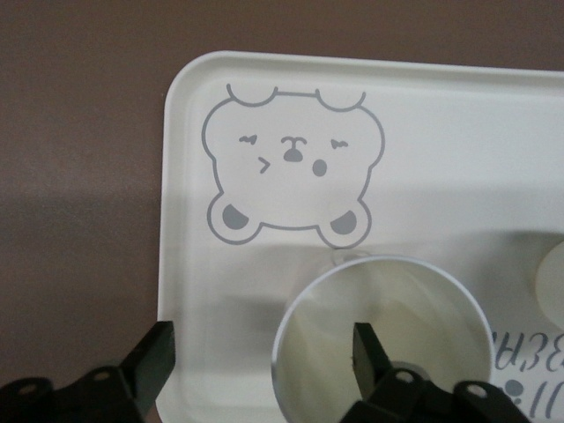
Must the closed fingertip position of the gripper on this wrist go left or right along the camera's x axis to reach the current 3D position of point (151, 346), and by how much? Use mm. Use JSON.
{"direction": "left", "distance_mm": 41}

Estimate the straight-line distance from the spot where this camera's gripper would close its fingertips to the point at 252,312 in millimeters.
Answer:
35

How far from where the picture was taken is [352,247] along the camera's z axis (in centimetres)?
19.8

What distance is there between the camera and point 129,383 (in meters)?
0.115

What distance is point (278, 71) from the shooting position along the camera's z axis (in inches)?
7.49

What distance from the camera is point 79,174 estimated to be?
7.72 inches

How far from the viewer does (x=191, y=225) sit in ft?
0.640

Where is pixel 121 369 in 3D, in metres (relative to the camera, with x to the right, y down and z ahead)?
(-0.056, 0.052, 0.115)

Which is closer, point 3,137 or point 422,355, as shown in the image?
point 422,355

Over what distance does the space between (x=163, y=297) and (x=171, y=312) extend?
0.035 ft

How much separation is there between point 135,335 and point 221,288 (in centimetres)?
5.9

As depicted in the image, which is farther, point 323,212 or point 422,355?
point 323,212

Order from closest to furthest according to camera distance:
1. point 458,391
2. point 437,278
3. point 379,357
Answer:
point 458,391 < point 379,357 < point 437,278

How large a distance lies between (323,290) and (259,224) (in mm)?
53

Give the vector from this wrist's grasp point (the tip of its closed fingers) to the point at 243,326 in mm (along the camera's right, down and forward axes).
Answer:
(-14, 2, 34)

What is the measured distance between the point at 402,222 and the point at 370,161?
40 mm

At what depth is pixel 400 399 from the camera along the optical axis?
9.6 cm

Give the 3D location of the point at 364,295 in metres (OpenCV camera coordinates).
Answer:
(0.046, 0.047, 0.198)

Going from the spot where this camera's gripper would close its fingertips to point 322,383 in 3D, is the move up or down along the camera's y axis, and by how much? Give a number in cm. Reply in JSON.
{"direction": "down", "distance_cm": 2.0}

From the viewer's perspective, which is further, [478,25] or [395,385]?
[478,25]

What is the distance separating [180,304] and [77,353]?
0.070 m

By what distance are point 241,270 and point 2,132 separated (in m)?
0.159

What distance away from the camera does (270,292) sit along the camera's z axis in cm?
19.8

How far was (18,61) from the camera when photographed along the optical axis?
7.59 inches

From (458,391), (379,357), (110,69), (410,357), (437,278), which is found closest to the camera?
(458,391)

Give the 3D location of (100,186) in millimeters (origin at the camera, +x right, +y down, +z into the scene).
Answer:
(-107, -17, 196)

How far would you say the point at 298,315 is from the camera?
0.643ft
